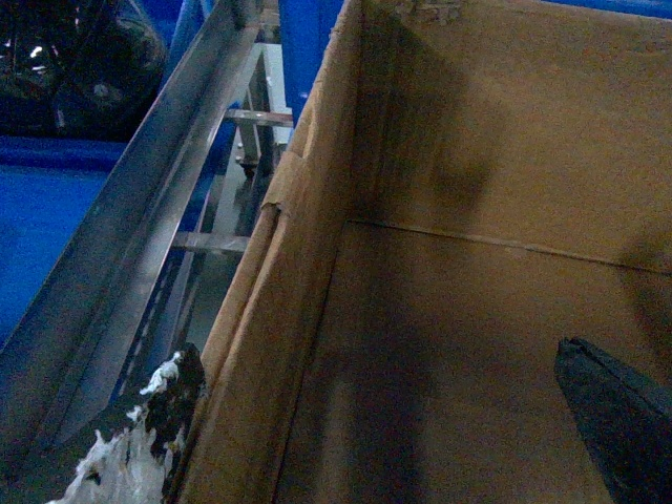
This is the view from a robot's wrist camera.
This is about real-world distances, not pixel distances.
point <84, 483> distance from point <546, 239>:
0.363 m
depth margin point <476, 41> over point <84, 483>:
0.187 m
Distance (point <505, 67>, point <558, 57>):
0.029 m
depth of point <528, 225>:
0.348 m
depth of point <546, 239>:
0.355 m
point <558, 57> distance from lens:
0.247 m
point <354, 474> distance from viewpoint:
0.244 m
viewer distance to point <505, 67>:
0.258 m
